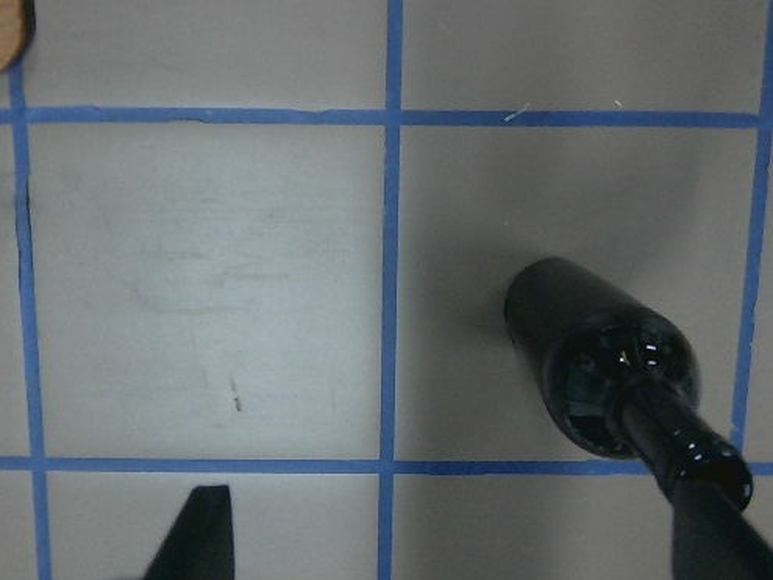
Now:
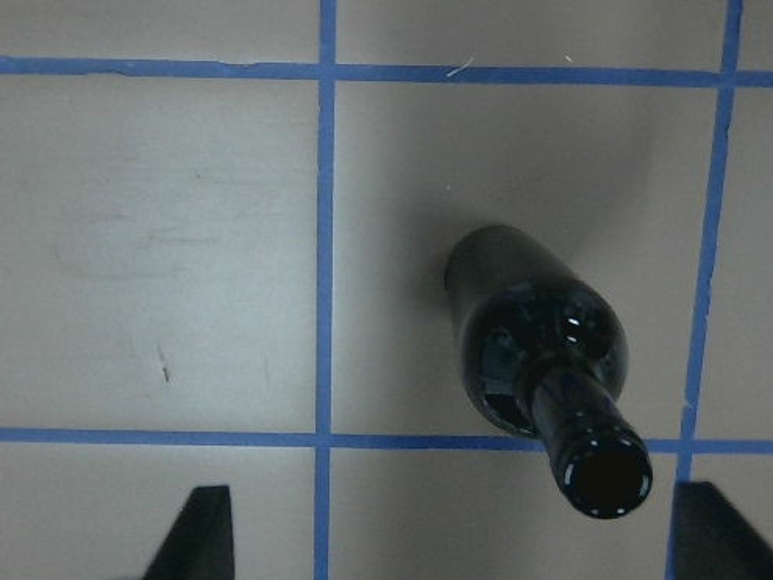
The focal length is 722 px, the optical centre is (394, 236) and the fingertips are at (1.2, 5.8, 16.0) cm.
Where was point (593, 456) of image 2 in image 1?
[700, 468]
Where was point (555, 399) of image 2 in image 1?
[652, 418]
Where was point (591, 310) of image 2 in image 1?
[665, 336]
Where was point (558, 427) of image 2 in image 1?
[661, 444]
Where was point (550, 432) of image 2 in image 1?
[652, 449]
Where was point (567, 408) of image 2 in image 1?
[665, 427]
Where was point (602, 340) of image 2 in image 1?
[679, 364]
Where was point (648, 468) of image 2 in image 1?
[746, 478]
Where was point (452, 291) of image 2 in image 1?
[513, 321]
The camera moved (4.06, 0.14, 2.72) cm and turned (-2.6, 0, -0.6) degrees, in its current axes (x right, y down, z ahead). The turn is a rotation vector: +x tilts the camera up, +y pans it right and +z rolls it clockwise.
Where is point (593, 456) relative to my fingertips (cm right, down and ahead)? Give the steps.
Match in image 1: (700, 468)
Lens distortion: small
With the camera's turn undone = (700, 468) rotated by (2.6, 0, 0.6) degrees = (694, 435)
Shift in x = 694 - 593 = 101 px
Pixels from centre = 694 - 394 = 300 px
Depth = (focal length * move right - pixels from centre * move ahead) / shift = (722 * 4.06 - 300 * 2.72) / 101 = (2931.32 - 816) / 101 = 2115.32 / 101 = 20.9 cm
Right of the camera = (x - centre x) * depth / focal length = (593 - 394) * 20.9 / 722 = 5.8 cm
Down from the camera = (y - centre y) * depth / focal length = (456 - 236) * 20.9 / 722 = 6.4 cm
Offset = (right, down, depth) - fingertips = (5.8, 6.4, 20.9) - (1.2, 5.8, 16.0) = (4.6, 0.6, 4.9) cm
If I closed now, would that point be between the fingertips? no
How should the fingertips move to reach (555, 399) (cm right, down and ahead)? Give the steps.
Match in image 1: (652, 418)
Lens distortion: small
With the camera's turn undone = (652, 418) rotated by (2.6, 0, 0.6) degrees = (648, 386)
Shift in x = 648 - 555 = 93 px
Pixels from centre = 648 - 394 = 254 px
Depth = (focal length * move right - pixels from centre * move ahead) / shift = (722 * 4.06 - 254 * 2.72) / 93 = (2931.32 - 690.88) / 93 = 2240.44 / 93 = 24.1 cm
Right of the camera = (x - centre x) * depth / focal length = (555 - 394) * 24.1 / 722 = 5.4 cm
Down from the camera = (y - centre y) * depth / focal length = (399 - 236) * 24.1 / 722 = 5.4 cm
Offset = (right, down, depth) - fingertips = (5.4, 5.4, 24.1) - (1.2, 5.8, 16.0) = (4.2, -0.4, 8.1) cm
If I closed now, would that point be between the fingertips? no
